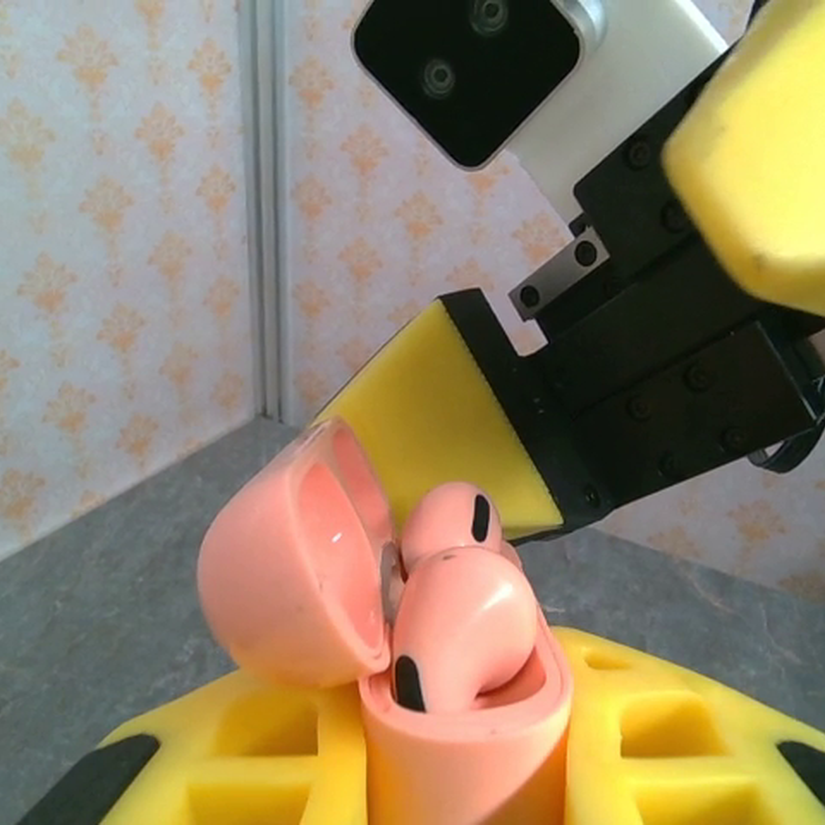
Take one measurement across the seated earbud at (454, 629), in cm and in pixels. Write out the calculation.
Physical size ≈ 1.4 cm
Edges: (394, 629), (537, 629)
Apparent size = 537 - 394 = 143 px
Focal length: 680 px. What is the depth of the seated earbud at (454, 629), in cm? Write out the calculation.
Distance from the camera = focal length × physical size / apparent size = 680 × 1.4 / 143 = 6.7 cm
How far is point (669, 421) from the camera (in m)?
0.146
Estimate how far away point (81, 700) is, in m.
0.479
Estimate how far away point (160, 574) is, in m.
0.601
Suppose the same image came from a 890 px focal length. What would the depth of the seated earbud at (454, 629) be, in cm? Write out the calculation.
Distance from the camera = focal length × physical size / apparent size = 890 × 1.4 / 143 = 8.7 cm
